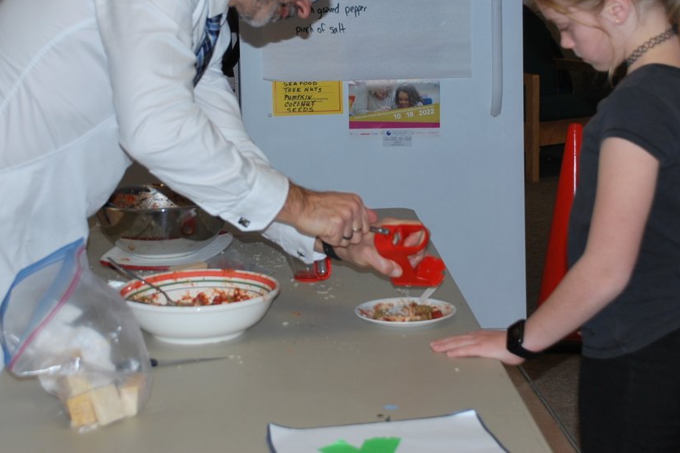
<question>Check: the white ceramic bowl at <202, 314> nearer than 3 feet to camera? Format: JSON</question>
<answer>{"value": false}</answer>
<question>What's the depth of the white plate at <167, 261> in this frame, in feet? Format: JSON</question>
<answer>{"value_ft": 8.8}</answer>
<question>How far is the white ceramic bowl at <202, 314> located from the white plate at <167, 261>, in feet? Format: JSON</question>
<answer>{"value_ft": 1.6}</answer>
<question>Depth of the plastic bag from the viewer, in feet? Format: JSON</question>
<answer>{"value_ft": 6.7}</answer>
